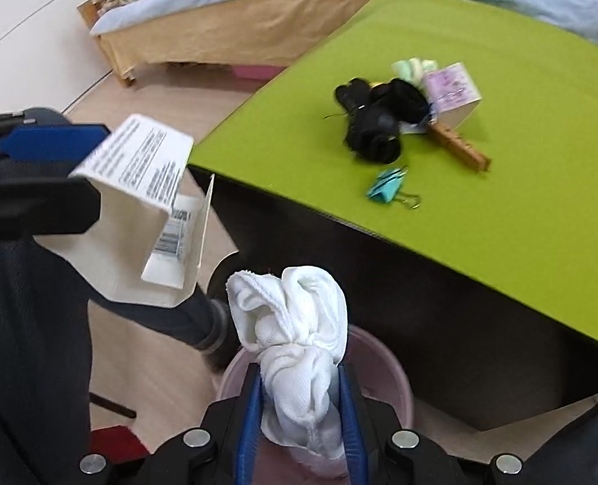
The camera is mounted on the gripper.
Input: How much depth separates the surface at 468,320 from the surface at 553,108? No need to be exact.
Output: About 44 mm.
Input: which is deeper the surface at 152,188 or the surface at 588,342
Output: The surface at 588,342.
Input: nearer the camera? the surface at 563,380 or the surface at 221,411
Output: The surface at 221,411.
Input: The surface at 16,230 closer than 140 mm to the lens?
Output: Yes.
